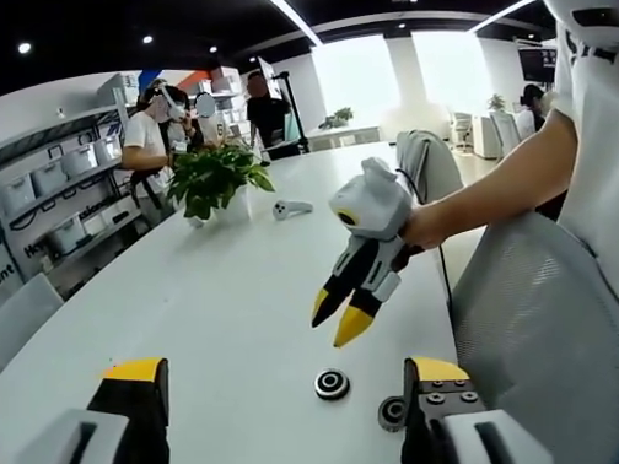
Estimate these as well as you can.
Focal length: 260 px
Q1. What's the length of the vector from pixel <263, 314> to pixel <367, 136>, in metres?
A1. Around 3.352 m

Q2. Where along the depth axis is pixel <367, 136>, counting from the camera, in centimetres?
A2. Around 333.1 cm

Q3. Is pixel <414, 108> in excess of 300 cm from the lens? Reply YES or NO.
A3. YES

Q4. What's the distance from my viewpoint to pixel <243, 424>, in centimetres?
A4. Around 25.2 cm

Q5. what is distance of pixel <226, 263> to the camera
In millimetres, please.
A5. Around 652 mm

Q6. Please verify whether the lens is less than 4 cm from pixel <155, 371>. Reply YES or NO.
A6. NO

